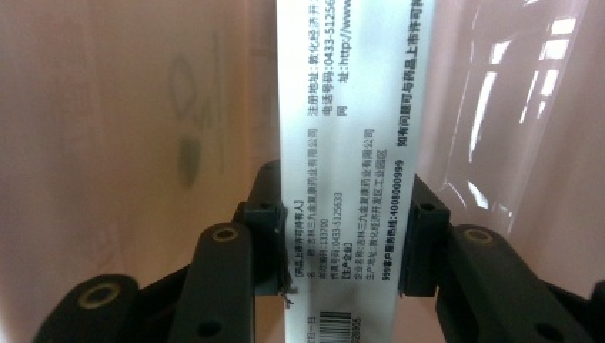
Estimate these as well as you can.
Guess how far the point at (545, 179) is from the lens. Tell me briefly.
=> Somewhere near 15 cm.
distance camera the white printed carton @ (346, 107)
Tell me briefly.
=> I'd estimate 6 cm.
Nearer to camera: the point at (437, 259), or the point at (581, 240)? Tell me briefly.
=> The point at (437, 259) is the nearer one.
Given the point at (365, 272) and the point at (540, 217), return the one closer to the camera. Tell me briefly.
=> Going with the point at (365, 272).
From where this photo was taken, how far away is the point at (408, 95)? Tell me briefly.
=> Looks like 6 cm.
